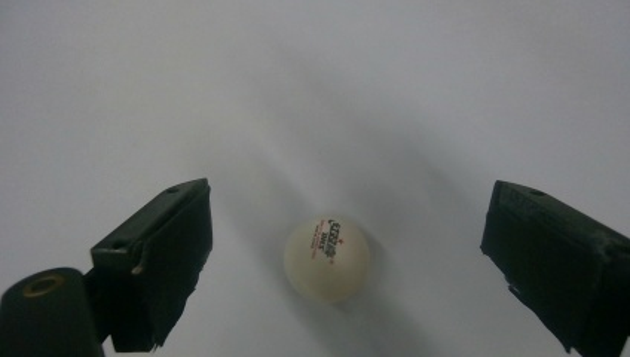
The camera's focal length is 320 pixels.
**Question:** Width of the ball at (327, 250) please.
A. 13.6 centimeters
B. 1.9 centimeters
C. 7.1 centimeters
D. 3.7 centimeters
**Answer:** D. 3.7 centimeters

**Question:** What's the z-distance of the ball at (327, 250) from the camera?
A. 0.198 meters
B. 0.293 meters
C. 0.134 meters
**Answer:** C. 0.134 meters

